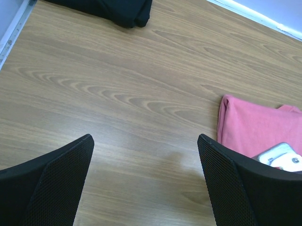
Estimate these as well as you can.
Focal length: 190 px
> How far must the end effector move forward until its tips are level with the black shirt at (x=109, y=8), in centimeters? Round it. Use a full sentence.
Along the gripper's pointing direction, the black shirt at (x=109, y=8) lies ahead of the fingertips by 29 centimeters.
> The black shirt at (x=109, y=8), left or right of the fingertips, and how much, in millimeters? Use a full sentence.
With respect to the gripper tips, the lateral displacement of the black shirt at (x=109, y=8) is 74 millimeters to the left.
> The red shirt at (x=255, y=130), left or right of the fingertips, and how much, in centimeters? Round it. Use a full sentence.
For the fingers to line up with the red shirt at (x=255, y=130), the hand should shift 22 centimeters to the right.
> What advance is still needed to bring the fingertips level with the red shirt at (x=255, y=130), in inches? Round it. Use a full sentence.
The gripper's remaining advance to be level with the red shirt at (x=255, y=130) is 5 inches.
